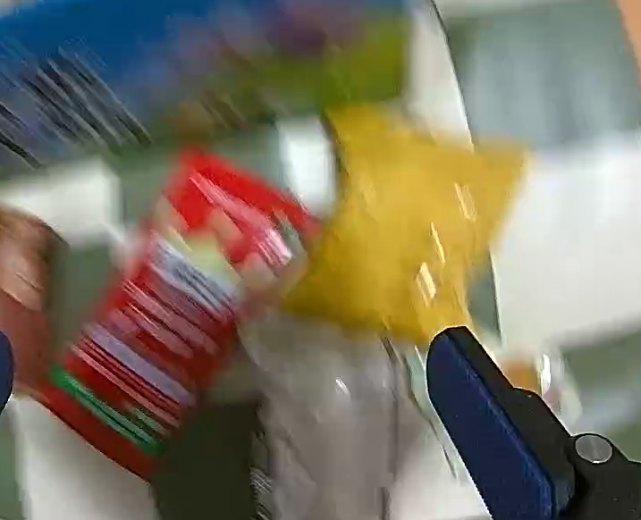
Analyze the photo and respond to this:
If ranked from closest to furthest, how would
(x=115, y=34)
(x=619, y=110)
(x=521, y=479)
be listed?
1. (x=521, y=479)
2. (x=115, y=34)
3. (x=619, y=110)

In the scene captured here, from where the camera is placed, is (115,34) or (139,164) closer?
(115,34)

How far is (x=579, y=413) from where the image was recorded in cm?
19.8

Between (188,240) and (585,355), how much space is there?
0.17 meters

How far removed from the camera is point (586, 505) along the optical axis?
0.07 m

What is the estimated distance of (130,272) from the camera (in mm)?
218

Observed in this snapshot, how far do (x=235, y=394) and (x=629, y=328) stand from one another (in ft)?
0.53

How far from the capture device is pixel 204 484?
0.713ft

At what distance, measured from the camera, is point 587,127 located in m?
0.20

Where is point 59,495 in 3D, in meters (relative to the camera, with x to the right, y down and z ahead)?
(-0.115, 0.116, 0.223)

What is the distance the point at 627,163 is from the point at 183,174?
184 mm

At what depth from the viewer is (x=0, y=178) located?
226mm

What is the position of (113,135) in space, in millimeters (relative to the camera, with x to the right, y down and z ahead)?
(-82, -49, 207)

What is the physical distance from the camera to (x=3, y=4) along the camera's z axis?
0.394 ft

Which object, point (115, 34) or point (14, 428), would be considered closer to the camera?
point (115, 34)

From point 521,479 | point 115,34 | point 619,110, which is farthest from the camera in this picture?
point 619,110

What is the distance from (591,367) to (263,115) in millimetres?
167

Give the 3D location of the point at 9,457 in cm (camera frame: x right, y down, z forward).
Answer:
(-14.3, 10.2, 22.6)

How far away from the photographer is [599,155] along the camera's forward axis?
0.664ft

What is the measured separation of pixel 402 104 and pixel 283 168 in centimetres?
5.5

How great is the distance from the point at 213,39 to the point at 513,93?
0.405 feet

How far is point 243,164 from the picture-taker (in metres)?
0.22

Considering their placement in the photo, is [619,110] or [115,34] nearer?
[115,34]
